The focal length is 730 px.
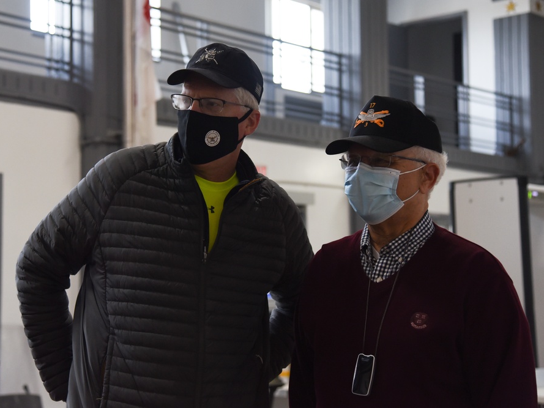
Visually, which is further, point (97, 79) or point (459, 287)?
point (97, 79)

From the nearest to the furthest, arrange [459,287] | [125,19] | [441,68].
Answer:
[459,287], [125,19], [441,68]

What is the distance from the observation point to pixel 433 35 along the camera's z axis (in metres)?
12.8

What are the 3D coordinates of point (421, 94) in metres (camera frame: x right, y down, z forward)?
(2.60, -1.91, 12.72)

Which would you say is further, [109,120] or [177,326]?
[109,120]

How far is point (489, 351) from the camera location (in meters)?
1.54

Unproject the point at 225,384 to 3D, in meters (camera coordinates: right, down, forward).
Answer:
(-0.12, 0.45, 1.82)

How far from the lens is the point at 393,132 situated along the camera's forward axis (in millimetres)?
1749

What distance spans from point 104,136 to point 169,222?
4634mm

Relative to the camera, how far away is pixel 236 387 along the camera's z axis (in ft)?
6.04

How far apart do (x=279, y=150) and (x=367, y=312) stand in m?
6.45

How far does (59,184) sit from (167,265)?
4623mm

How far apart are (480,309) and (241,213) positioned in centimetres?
66

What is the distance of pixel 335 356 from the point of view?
1.75 meters

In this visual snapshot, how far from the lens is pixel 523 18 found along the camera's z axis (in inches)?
445

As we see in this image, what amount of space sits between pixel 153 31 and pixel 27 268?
883 cm

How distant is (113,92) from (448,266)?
530 centimetres

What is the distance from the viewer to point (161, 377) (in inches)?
69.5

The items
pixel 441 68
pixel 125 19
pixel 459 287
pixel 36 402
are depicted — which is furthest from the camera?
pixel 441 68

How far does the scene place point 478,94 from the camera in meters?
11.9

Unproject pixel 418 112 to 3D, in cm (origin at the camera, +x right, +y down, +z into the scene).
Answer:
(36, -22, 179)

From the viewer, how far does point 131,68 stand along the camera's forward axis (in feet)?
18.8

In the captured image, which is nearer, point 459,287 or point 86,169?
point 459,287
